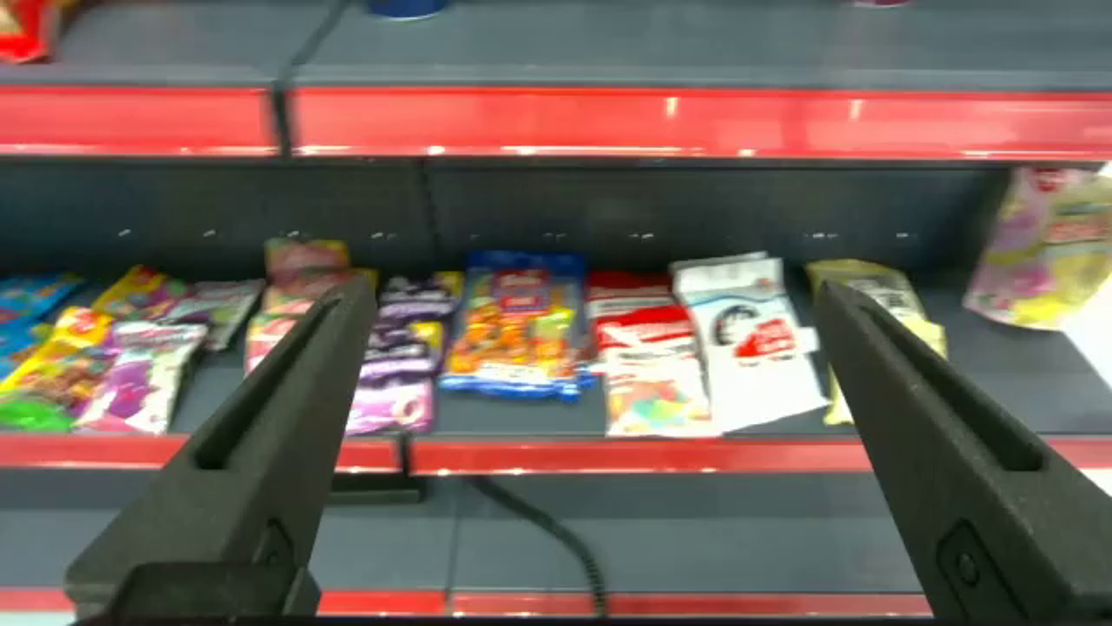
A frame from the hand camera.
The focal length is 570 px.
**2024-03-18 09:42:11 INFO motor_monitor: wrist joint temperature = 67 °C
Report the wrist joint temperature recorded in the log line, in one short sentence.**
The wrist joint temperature was 67 °C.

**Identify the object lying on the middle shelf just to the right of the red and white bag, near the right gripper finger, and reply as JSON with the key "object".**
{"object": "white bag with a red patch on the front"}

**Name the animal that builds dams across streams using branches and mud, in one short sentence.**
The beaver builds dams from branches and mud.

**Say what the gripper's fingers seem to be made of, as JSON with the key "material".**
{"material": "plastic"}

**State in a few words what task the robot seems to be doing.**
Picking snack bags from a shelf

